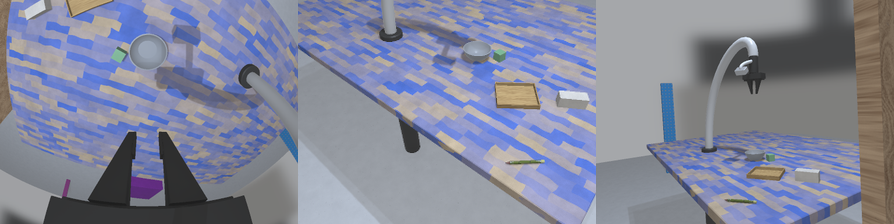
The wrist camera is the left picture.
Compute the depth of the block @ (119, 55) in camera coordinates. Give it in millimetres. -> 342 mm
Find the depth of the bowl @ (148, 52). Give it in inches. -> 14.4 in
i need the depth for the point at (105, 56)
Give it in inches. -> 14.5 in
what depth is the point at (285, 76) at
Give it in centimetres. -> 41.3 cm
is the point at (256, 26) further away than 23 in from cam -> No
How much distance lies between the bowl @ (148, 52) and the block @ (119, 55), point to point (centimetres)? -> 7.9 cm
